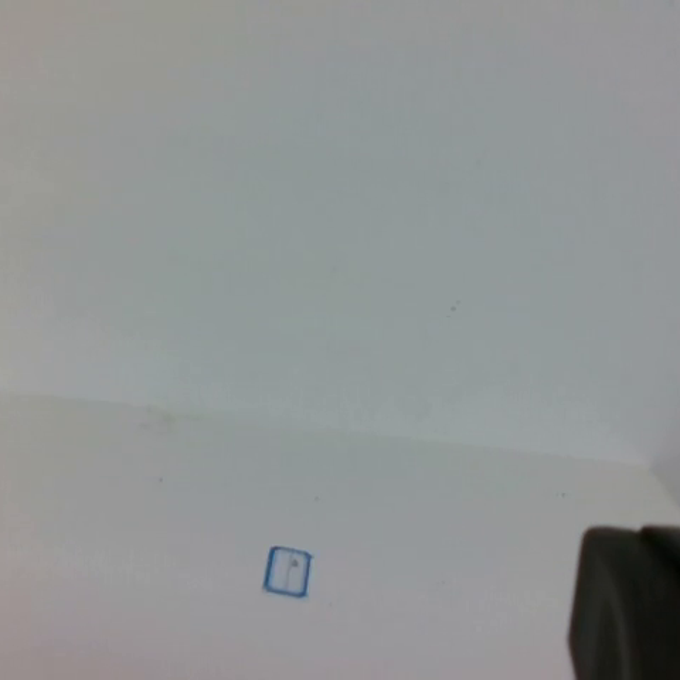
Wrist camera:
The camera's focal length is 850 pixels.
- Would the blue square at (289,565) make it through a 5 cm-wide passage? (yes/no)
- yes
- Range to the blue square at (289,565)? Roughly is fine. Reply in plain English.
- Estimated at 46 cm.
